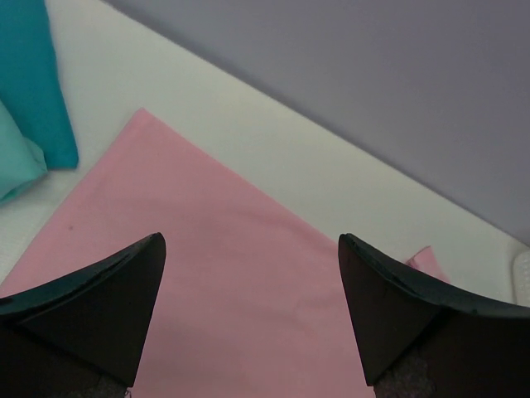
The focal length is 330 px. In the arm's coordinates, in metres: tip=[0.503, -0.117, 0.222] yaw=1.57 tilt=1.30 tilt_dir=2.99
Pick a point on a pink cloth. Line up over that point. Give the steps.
Pink cloth: pixel (251, 321)
Going straight down, the gripper lands at: (163, 287)
Offset right in the image ≈ 0.096 m
Offset up in the image ≈ -0.030 m
Image right, in the arm's axes = (cos(yaw), sin(yaw)) = (cos(1.57), sin(1.57)) = (0.001, 1.000)
Image up, in the arm's axes = (-sin(yaw), cos(yaw)) = (-1.000, 0.001)
Move = offset right × image right + offset up × image up = 0.096 × (0.001, 1.000) + (-0.030) × (-1.000, 0.001) = (0.030, 0.096) m
Target = tip + move = (0.503, -0.117) + (0.030, 0.096) = (0.533, -0.021) m
Distance to move = √(0.030² + 0.096²) = 0.101 m
Lined up already (within 0.02 m)? 0.101 ≥ 0.02, so no
